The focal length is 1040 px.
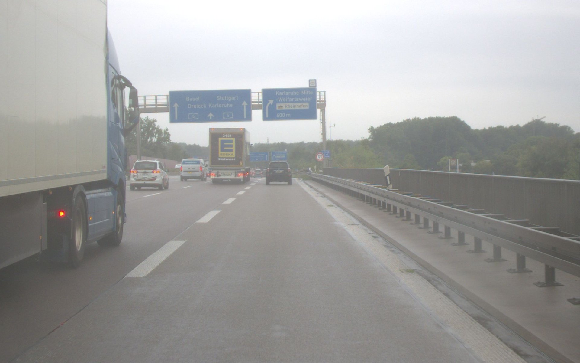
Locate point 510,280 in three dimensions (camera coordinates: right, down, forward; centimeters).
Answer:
(240, 110, 1117)

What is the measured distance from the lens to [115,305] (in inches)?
403

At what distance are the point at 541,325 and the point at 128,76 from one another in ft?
36.0

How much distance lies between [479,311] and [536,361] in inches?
95.6

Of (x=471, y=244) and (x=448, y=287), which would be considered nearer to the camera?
(x=448, y=287)

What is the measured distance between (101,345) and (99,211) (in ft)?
24.0

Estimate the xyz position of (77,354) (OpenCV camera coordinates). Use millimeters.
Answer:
(-1559, 1293, 7648)

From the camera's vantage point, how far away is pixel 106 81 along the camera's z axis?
1589 centimetres

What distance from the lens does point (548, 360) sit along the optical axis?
7.34 m

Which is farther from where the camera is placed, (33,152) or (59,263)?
(59,263)

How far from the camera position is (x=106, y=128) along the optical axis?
15.9 m

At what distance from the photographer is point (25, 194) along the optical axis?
35.9 ft

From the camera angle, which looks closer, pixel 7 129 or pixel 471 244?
pixel 7 129

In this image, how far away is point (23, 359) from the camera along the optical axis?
759 cm

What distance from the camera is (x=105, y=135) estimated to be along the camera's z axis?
16.0 m

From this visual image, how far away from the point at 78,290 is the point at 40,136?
173cm

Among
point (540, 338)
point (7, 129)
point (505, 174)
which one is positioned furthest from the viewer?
point (505, 174)

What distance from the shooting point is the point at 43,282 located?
12160 millimetres

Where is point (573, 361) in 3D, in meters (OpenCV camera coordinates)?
(1.99, 1.27, 7.20)

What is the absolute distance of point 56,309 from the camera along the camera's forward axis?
1006 cm

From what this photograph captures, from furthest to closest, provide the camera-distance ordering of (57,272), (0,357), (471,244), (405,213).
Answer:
1. (405,213)
2. (471,244)
3. (57,272)
4. (0,357)

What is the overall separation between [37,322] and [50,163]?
3.04m

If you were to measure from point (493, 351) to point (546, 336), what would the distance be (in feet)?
1.79
